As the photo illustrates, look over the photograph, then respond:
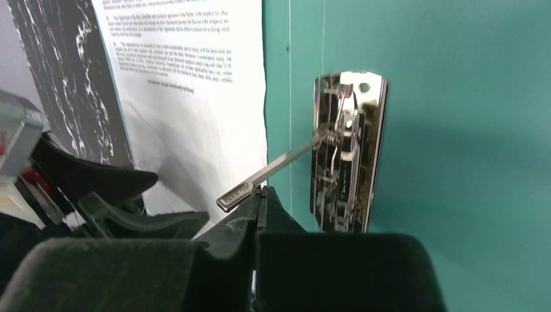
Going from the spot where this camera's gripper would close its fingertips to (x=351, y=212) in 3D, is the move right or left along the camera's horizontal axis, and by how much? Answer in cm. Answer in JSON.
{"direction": "right", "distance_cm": 4.9}

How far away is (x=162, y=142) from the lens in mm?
275

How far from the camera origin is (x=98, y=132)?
1.262ft

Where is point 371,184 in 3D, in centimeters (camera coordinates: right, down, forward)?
(4.9, 1.3, 14.3)

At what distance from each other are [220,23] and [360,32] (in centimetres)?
9.1

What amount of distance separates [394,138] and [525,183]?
51 mm

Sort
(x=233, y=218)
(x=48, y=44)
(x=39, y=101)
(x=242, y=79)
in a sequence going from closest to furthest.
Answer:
(x=233, y=218) < (x=242, y=79) < (x=48, y=44) < (x=39, y=101)

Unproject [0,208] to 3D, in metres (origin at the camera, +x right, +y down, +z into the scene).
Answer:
(-0.173, 0.031, 0.175)

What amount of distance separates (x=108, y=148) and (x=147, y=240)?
16.00 inches

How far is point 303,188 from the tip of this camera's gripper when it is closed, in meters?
0.038

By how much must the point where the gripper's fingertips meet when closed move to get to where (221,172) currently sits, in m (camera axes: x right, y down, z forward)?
(-0.037, -0.007, 0.080)

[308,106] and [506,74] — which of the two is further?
[308,106]

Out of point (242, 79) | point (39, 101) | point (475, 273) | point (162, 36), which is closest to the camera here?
point (475, 273)

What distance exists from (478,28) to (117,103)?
328 mm

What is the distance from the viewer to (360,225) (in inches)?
6.10

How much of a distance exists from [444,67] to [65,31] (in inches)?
16.03

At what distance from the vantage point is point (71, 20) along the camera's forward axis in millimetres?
311

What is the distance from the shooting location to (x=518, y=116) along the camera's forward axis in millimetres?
100

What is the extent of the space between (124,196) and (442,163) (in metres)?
0.280

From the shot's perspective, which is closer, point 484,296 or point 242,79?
point 484,296

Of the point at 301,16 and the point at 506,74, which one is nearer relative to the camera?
the point at 506,74

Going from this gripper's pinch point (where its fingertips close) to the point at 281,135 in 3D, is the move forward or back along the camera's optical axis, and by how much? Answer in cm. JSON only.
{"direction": "forward", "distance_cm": 2.5}

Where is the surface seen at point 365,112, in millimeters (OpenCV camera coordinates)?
(42, -22, 131)

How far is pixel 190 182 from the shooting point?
0.268 m

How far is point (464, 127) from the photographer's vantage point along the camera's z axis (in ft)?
0.368

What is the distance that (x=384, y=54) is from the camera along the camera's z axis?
121 millimetres

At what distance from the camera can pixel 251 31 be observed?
0.159 meters
